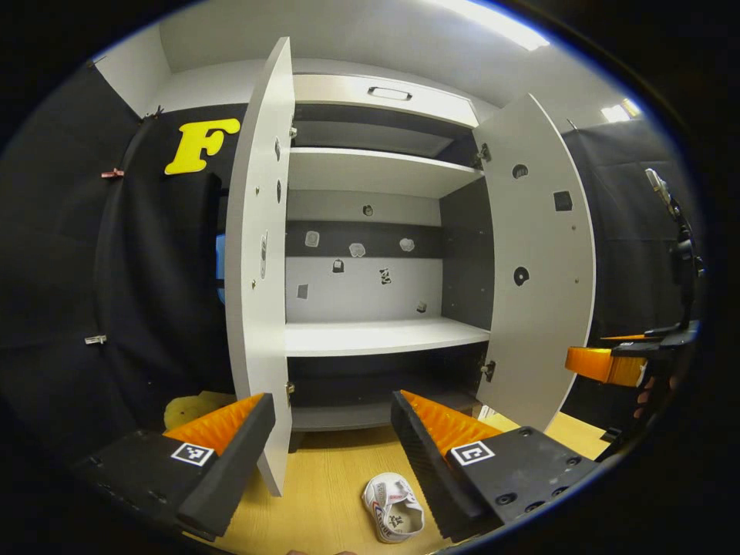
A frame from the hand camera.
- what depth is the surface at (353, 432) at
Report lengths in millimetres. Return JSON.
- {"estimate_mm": 543}
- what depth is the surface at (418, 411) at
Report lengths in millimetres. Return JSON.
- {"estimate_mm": 120}
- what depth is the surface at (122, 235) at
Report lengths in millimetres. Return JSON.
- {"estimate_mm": 550}
